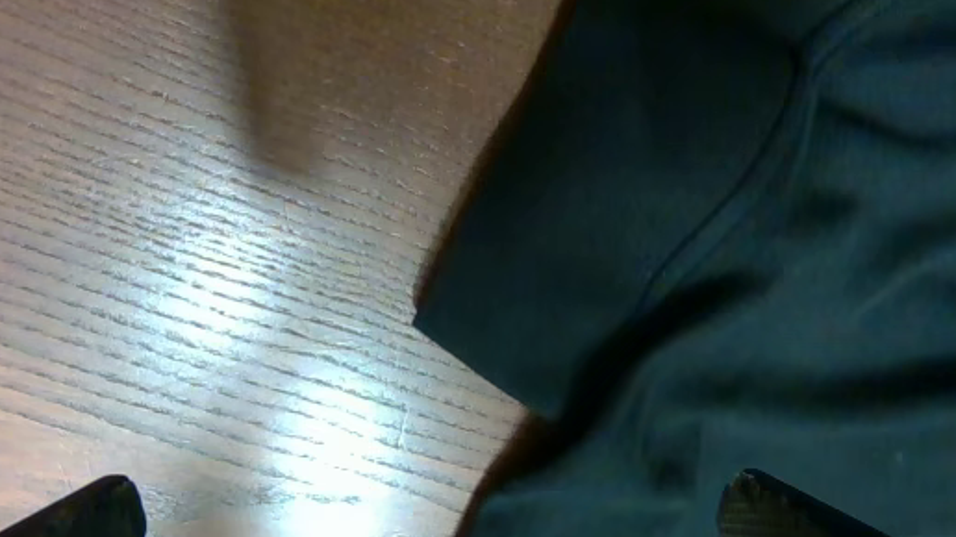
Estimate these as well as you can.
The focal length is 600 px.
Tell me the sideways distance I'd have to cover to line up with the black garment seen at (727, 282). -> 9.4 cm to the right
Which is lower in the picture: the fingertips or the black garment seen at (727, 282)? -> the fingertips
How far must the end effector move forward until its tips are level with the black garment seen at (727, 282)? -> ~10.1 cm
